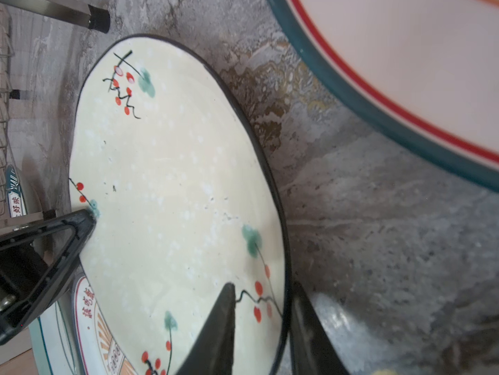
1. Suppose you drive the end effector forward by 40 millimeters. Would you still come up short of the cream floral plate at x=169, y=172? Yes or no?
yes
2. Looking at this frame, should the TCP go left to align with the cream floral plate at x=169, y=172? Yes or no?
yes
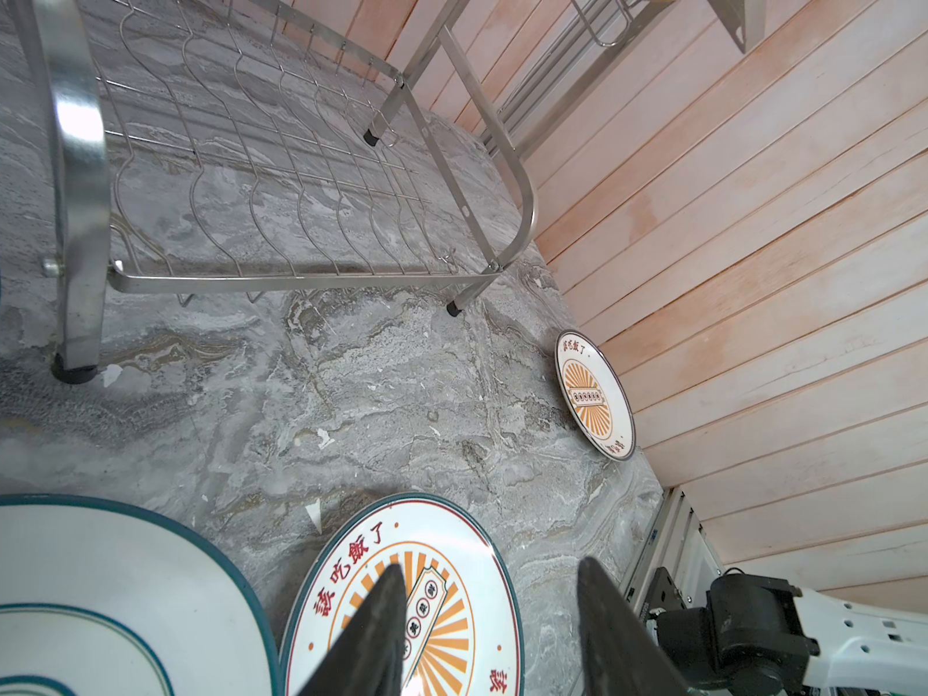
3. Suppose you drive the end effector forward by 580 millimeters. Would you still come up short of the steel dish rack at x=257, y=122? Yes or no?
no
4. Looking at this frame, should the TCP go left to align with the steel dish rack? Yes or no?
yes
